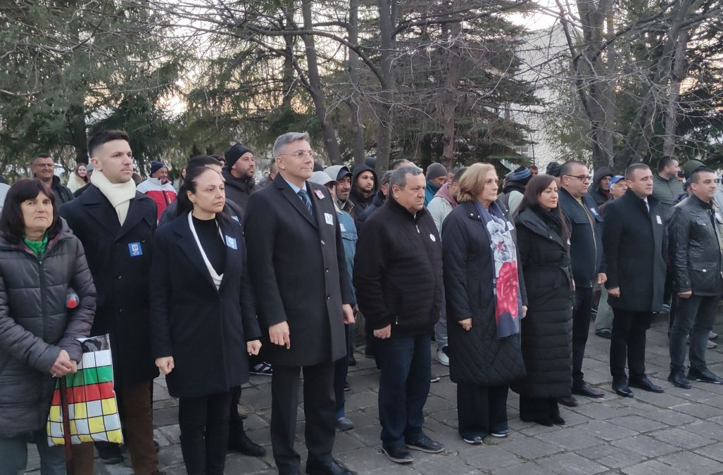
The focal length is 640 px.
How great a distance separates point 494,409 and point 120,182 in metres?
3.09

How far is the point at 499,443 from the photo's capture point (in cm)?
466

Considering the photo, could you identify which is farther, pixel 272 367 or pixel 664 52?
pixel 664 52

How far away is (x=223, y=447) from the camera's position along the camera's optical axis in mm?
3779

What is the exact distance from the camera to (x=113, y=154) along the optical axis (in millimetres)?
3926

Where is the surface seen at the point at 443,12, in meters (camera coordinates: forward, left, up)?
(8.36, -1.06, 2.92)

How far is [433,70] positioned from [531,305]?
5.68m

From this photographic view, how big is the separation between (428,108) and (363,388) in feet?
14.2

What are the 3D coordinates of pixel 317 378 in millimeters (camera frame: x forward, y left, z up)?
(4059, 279, -887)

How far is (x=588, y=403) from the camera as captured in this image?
18.1 ft

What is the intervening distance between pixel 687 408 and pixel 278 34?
573cm

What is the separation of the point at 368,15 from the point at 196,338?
832 centimetres

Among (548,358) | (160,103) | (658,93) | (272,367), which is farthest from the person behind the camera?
(160,103)

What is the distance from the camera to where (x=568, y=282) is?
5.04m

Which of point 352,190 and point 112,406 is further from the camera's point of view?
point 352,190

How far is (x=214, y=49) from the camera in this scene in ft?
26.1

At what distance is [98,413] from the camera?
338cm

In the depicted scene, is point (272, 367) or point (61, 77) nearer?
point (272, 367)

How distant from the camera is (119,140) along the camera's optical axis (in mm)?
3961

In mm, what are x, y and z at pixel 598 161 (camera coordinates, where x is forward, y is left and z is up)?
(9148, -3358, 1079)

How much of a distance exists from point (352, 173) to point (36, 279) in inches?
142

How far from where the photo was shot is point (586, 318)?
18.5 ft

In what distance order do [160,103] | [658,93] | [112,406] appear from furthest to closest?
[160,103] → [658,93] → [112,406]
